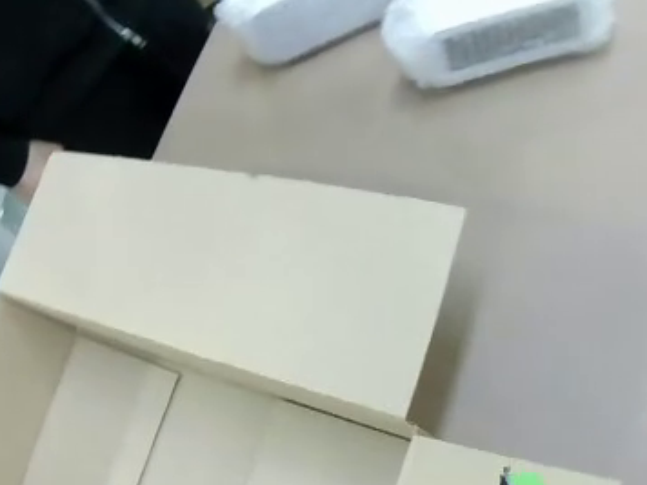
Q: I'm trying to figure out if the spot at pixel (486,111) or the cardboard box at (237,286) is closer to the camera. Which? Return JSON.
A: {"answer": "cardboard box at (237,286)"}
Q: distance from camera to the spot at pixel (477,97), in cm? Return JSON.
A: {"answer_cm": 51.2}
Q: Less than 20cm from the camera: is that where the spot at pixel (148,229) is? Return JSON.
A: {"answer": false}
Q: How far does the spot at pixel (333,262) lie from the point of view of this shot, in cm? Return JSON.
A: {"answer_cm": 37.3}
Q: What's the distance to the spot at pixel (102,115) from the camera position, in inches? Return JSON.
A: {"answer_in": 32.3}
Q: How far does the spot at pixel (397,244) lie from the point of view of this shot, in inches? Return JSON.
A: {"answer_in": 14.3}
